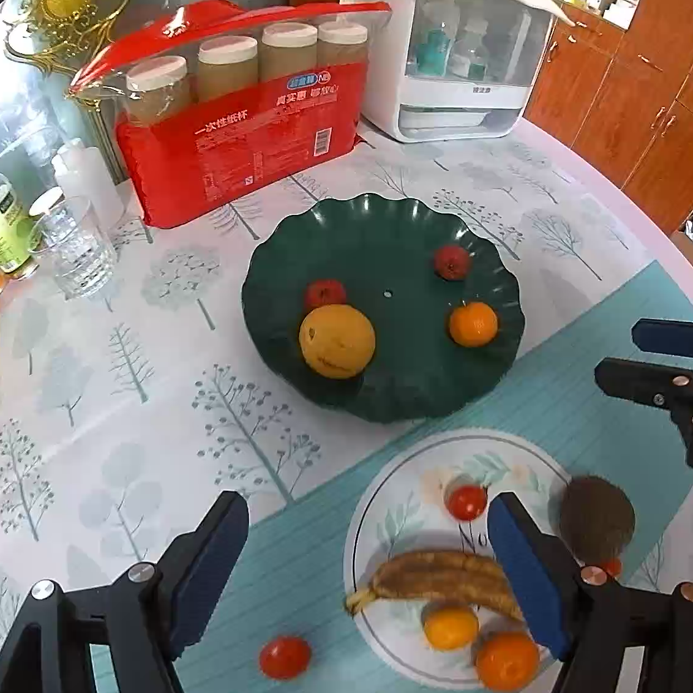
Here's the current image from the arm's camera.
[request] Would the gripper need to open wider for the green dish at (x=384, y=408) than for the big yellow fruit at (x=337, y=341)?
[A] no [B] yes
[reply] [B] yes
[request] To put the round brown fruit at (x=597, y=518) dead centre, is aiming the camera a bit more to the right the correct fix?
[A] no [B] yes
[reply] [B] yes
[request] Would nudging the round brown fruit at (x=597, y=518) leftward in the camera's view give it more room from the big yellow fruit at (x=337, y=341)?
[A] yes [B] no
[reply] [B] no
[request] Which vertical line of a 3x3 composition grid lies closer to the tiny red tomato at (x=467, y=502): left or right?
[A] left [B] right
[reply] [B] right
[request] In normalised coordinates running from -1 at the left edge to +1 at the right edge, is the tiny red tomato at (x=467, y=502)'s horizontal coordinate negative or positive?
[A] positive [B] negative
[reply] [A] positive
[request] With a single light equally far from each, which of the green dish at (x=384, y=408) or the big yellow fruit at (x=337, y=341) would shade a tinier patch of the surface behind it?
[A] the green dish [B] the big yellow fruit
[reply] [B] the big yellow fruit
